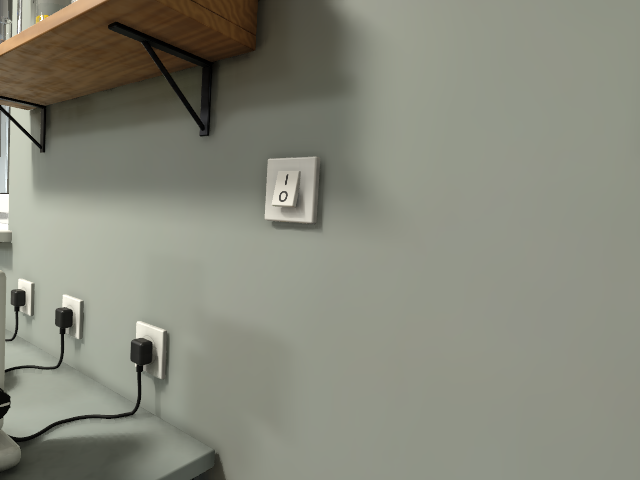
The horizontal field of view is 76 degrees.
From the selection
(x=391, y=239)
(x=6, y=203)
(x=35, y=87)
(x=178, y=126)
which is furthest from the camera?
(x=6, y=203)

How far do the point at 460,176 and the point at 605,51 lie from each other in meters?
0.149

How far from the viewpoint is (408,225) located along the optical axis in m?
0.439

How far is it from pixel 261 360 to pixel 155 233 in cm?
30.9

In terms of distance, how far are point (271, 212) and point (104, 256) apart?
0.465 m

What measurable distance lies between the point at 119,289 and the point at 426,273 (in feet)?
2.014

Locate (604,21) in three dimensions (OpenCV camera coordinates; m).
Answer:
(0.232, -0.178, 0.336)

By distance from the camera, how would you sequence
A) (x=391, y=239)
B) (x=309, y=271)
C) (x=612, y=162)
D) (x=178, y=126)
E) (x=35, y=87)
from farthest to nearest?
(x=35, y=87)
(x=178, y=126)
(x=309, y=271)
(x=391, y=239)
(x=612, y=162)

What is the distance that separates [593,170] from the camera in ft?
1.121

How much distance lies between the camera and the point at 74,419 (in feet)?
2.210

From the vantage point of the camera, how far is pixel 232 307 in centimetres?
60.1

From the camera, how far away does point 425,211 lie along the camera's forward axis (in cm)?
42.7

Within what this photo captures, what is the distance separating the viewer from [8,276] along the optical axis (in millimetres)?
1131

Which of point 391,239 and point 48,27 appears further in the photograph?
point 48,27

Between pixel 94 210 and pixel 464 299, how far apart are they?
75.5 centimetres

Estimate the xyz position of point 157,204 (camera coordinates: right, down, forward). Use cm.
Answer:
(-28.0, -6.1, 71.1)

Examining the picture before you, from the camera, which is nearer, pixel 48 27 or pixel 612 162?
pixel 612 162

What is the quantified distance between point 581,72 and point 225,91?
0.450 metres

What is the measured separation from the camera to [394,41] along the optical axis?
1.464 feet

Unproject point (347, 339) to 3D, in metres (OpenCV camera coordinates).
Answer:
(0.032, 0.117, 0.485)

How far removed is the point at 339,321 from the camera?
49.1cm

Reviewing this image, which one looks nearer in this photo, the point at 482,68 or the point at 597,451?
the point at 597,451

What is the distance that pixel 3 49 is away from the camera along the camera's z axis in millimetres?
639
